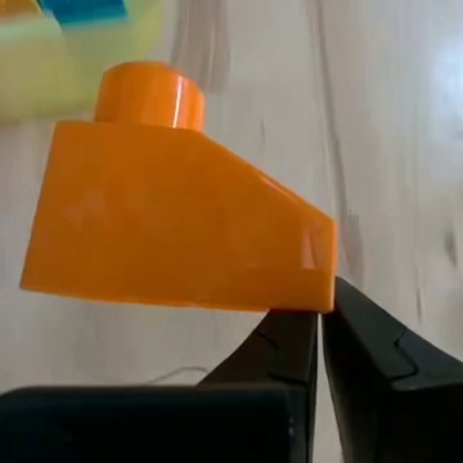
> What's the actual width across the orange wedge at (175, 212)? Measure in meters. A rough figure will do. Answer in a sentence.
That'd be about 0.05 m.
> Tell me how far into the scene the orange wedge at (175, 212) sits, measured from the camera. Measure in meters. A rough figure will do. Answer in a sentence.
It's about 0.09 m away.
